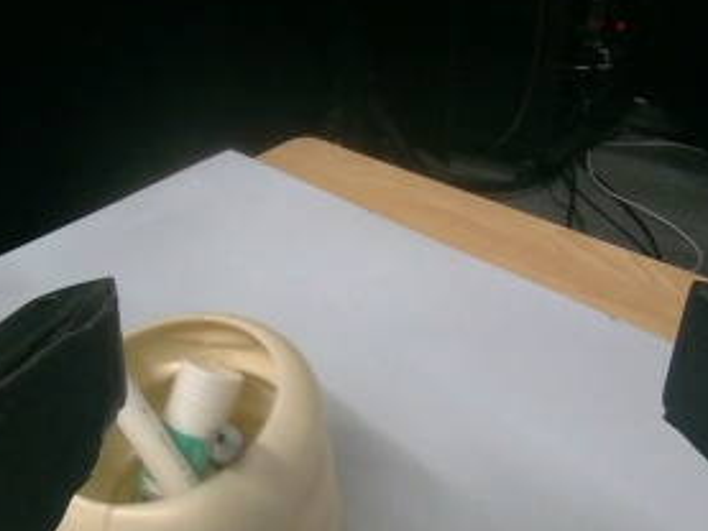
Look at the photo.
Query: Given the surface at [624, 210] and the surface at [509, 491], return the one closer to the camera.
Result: The surface at [509, 491]
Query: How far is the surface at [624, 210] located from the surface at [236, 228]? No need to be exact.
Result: 5 feet
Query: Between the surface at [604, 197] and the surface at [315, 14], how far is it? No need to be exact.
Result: 3 feet
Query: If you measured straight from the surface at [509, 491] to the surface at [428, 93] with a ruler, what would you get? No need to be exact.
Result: 5 feet
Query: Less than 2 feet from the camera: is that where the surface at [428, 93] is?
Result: No
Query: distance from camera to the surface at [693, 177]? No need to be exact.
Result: 5 feet
